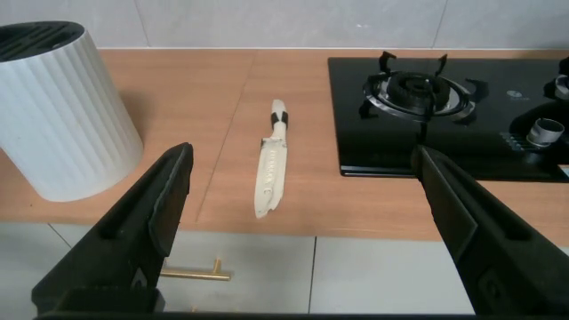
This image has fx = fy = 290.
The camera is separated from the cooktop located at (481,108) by 21.4 inches.
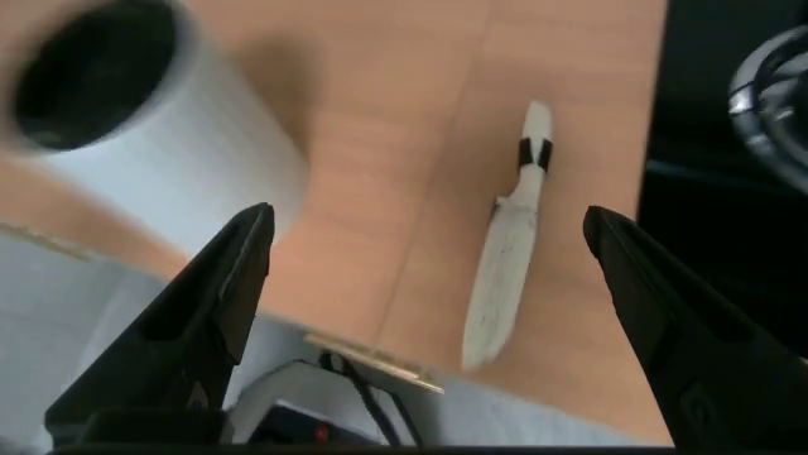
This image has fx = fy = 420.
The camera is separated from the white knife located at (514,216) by 14.8 inches.
